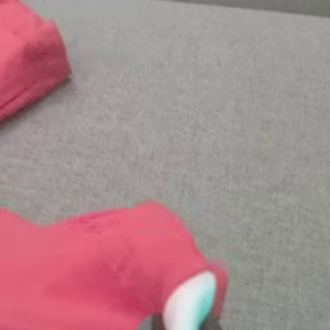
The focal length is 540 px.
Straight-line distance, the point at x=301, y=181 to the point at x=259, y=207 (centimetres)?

approx. 2.7 centimetres

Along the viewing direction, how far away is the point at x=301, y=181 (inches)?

approx. 10.1 inches

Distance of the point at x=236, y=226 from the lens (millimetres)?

approx. 237 millimetres

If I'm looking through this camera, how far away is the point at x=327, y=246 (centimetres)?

approx. 23.1 centimetres

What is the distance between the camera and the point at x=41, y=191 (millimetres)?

approx. 251 millimetres

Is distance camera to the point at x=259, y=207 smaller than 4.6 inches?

no

